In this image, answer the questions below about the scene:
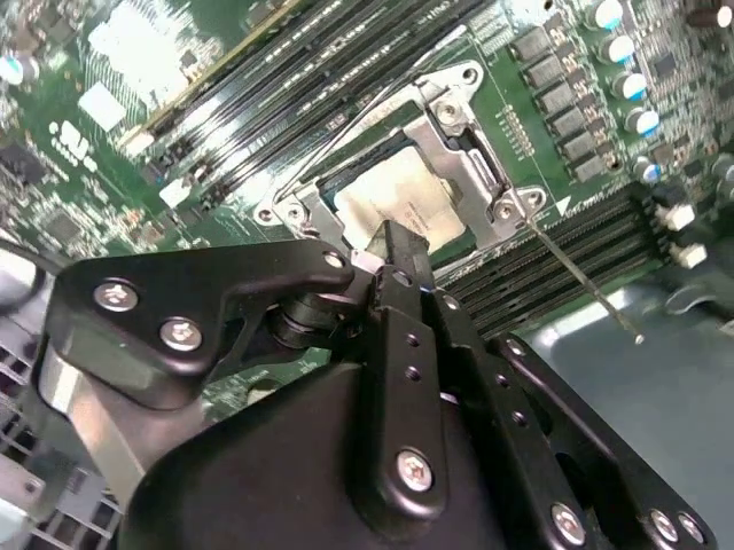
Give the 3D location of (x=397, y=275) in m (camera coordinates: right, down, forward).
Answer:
(0.009, 0.001, 0.133)

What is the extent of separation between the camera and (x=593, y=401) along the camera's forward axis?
0.585 ft

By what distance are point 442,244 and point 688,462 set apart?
4.34 inches

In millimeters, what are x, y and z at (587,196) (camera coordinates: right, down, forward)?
(91, -31, 184)

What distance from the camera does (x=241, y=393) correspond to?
0.239 m

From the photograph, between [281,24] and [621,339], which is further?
[621,339]

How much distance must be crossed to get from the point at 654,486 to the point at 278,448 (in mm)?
77

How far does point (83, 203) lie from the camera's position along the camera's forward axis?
0.184m

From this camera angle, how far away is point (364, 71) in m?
0.158

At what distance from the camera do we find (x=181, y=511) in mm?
51

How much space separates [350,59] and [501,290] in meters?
0.116

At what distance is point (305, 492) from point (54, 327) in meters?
0.044

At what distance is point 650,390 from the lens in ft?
0.553

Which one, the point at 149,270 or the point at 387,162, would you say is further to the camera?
the point at 387,162

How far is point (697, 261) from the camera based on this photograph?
0.178 metres

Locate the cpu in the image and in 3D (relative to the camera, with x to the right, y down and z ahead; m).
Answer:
(390, 209), at (0.010, -0.024, 0.178)

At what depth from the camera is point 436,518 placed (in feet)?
0.198

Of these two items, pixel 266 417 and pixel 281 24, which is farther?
pixel 281 24
